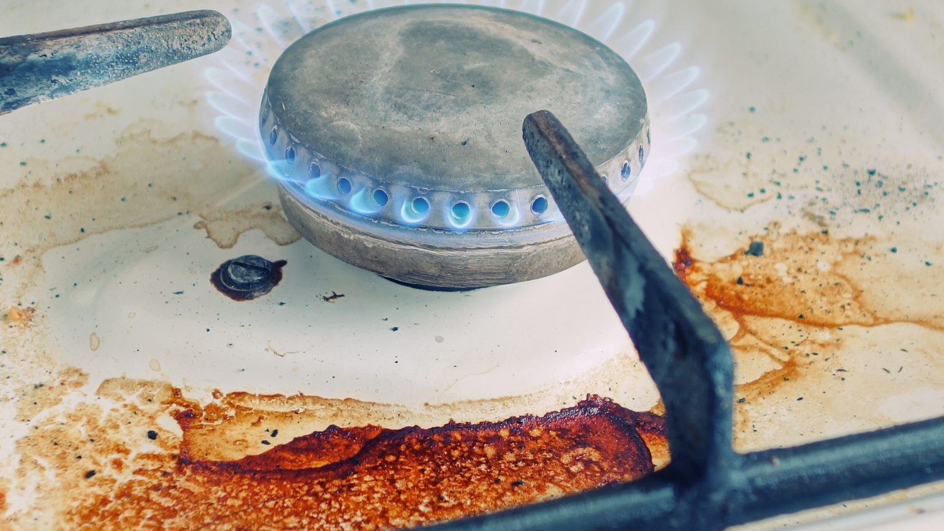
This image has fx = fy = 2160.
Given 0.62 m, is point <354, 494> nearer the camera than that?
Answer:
yes
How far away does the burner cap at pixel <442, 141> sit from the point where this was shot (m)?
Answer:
Somewhere near 0.416 m.
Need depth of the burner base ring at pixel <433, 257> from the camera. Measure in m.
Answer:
Close to 0.413 m.
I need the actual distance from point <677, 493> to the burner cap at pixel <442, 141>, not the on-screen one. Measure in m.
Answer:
Best guess: 0.097 m.
